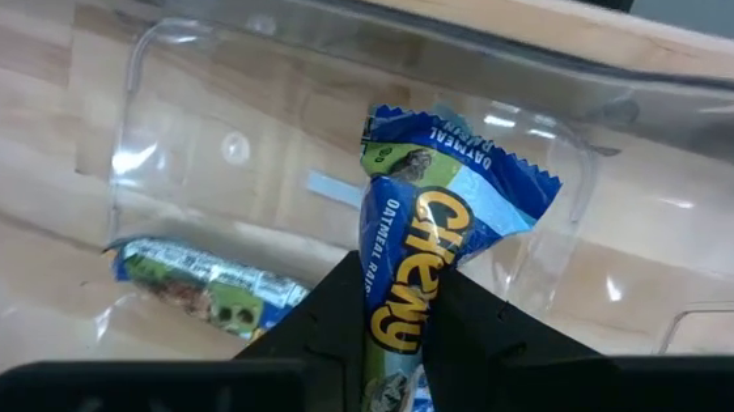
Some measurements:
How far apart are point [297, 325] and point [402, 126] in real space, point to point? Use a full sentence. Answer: Between point [297, 325] and point [402, 126], the distance is 2.1 inches.
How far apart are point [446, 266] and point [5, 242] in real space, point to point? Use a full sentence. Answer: Between point [446, 266] and point [5, 242], the distance is 10.8 inches.
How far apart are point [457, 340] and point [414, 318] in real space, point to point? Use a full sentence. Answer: Between point [457, 340] and point [414, 318], the distance is 0.6 inches.
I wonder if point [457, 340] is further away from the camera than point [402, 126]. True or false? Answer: false
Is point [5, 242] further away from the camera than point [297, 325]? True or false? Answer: true
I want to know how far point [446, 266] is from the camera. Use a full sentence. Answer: In this image, the depth of point [446, 266] is roughly 3.5 inches.
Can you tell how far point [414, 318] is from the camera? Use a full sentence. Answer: The range from the camera to point [414, 318] is 3.5 inches.
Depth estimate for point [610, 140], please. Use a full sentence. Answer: Point [610, 140] is at a depth of 7.3 inches.
